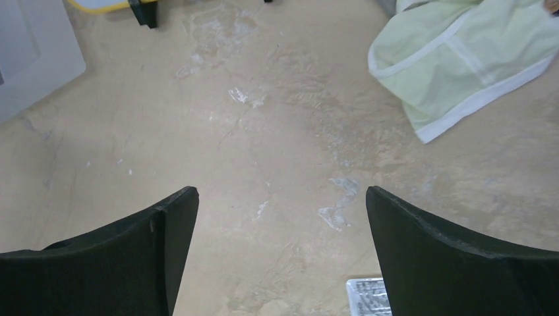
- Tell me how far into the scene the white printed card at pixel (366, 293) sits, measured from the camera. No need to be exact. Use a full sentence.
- From the viewpoint of this photo, the white printed card at pixel (366, 293) is 12 inches away.
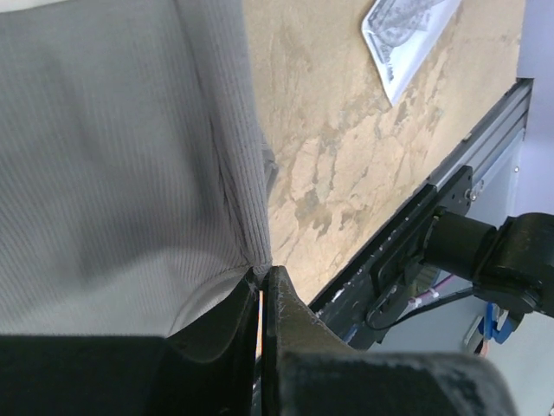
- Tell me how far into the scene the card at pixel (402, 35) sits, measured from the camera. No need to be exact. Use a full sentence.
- From the viewpoint of this photo, the card at pixel (402, 35) is 11 inches away.
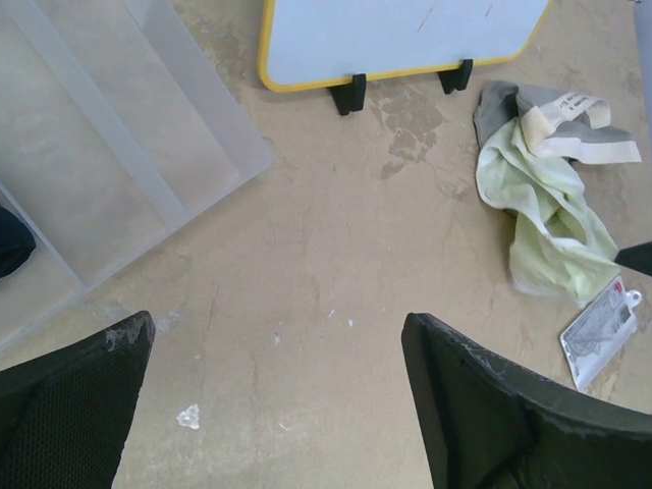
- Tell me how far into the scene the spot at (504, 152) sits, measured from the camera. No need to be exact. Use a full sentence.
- From the viewpoint of this photo, the spot at (504, 152) is 20 inches away.
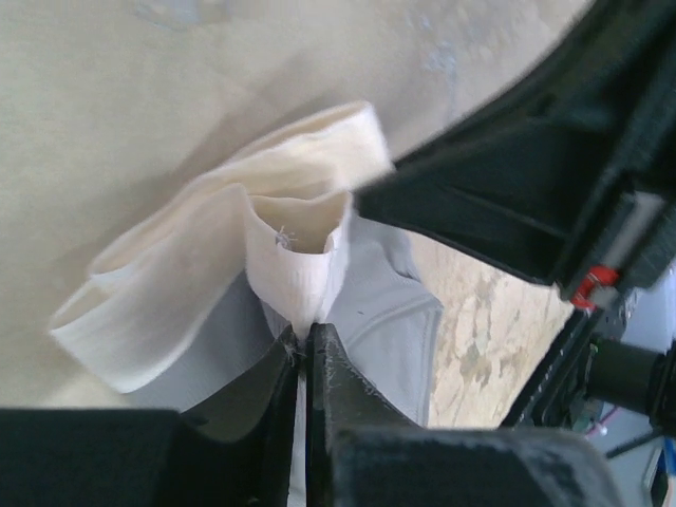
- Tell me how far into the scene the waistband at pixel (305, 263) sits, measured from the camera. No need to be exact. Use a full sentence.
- From the viewpoint of this photo, the waistband at pixel (305, 263) is 5 inches away.
